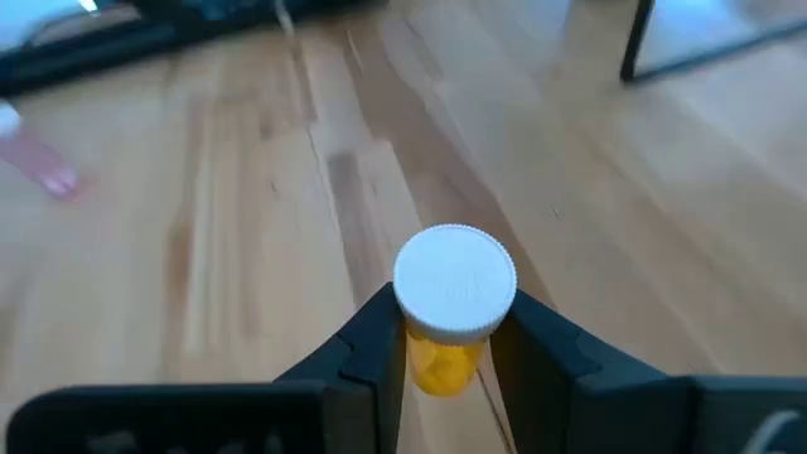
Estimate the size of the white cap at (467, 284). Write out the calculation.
True span ≈ 2.5 cm
Opposite edges: (394, 284), (516, 284)
Apparent span = 516 − 394 = 122 px
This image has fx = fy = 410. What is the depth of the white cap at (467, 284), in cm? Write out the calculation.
Depth = focal length × true span / apparent span = 410 × 2.5 / 122 = 8.4 cm
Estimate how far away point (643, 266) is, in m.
0.188
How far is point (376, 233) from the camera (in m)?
0.224
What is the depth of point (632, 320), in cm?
17.4
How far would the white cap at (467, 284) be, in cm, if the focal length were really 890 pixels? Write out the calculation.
Depth = focal length × true span / apparent span = 890 × 2.5 / 122 = 18.2 cm
